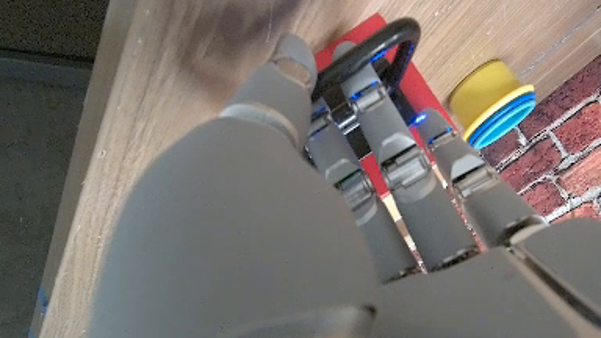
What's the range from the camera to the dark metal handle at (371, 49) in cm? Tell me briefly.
14 cm, roughly.
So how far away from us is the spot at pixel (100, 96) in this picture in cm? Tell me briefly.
Maybe 18 cm.
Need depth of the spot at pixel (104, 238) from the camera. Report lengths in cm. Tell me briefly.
It's roughly 27 cm from the lens.
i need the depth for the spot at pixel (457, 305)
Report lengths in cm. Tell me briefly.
About 6 cm.
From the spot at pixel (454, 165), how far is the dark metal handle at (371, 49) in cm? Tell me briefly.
I get 5 cm.
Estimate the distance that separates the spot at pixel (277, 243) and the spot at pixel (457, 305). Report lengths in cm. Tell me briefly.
My estimate is 3 cm.
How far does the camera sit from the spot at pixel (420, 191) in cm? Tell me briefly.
The depth is 11 cm.
